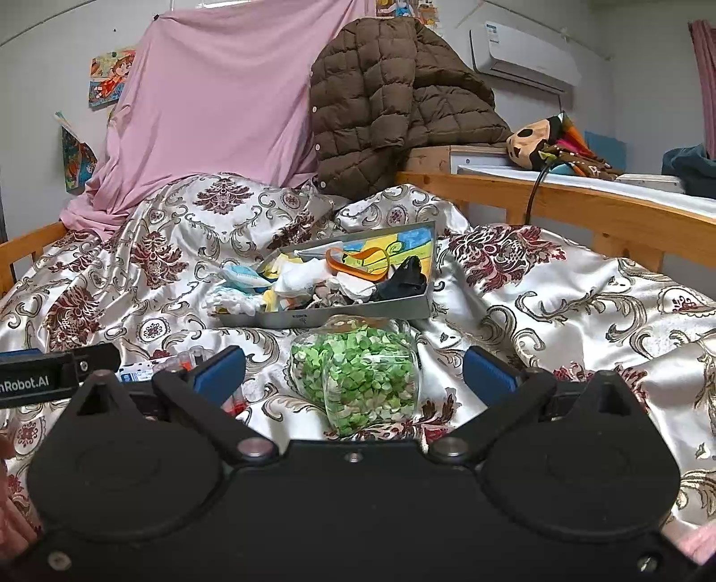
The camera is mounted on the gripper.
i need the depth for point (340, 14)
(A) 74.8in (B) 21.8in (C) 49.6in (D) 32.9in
C
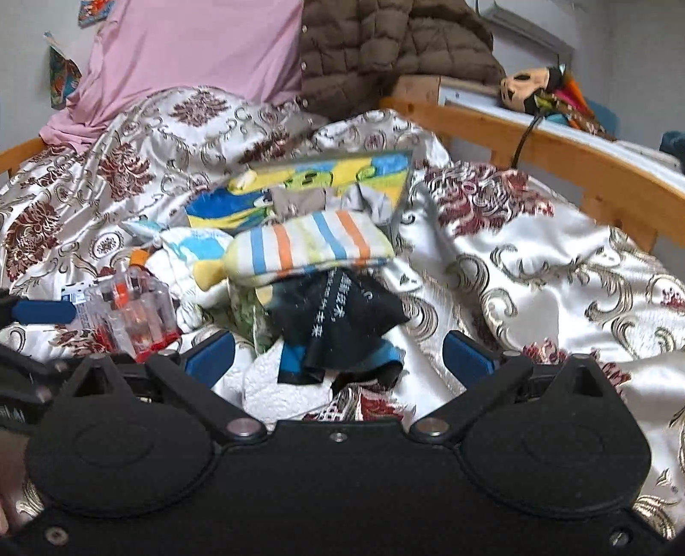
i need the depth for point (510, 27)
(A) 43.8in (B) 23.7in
A
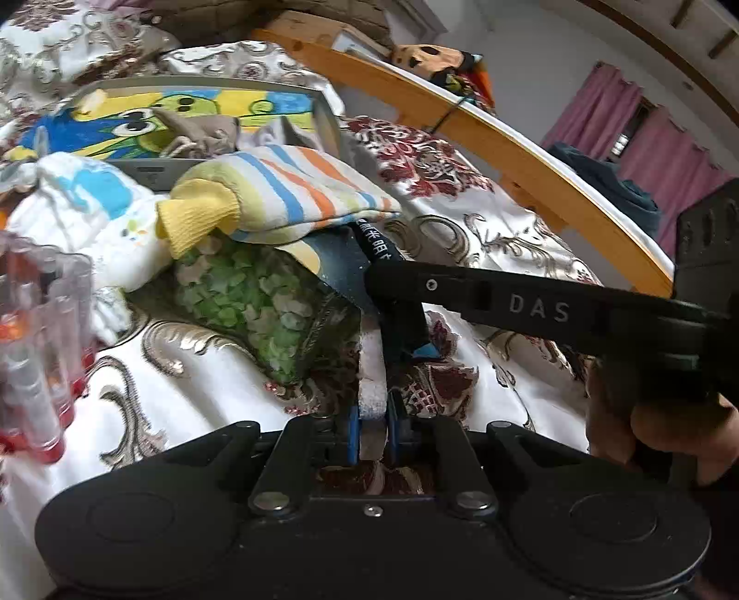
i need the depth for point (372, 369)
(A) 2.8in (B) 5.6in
B
